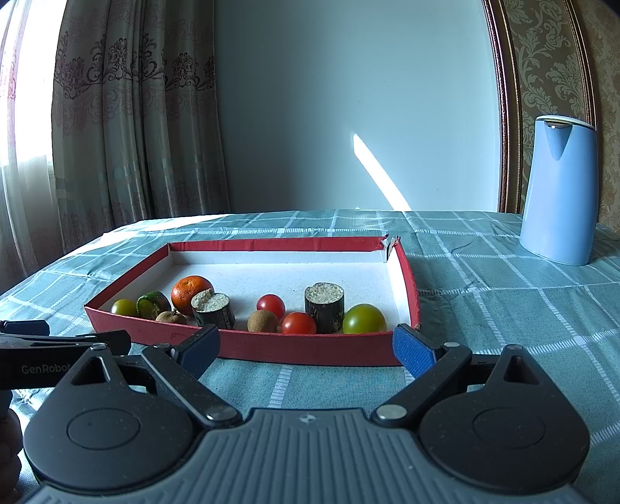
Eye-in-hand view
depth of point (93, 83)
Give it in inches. roughly 26.4in
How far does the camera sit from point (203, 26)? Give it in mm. roughly 1045mm
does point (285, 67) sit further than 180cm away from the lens no
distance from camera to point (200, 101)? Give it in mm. roughly 1180mm
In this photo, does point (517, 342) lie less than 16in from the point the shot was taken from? yes
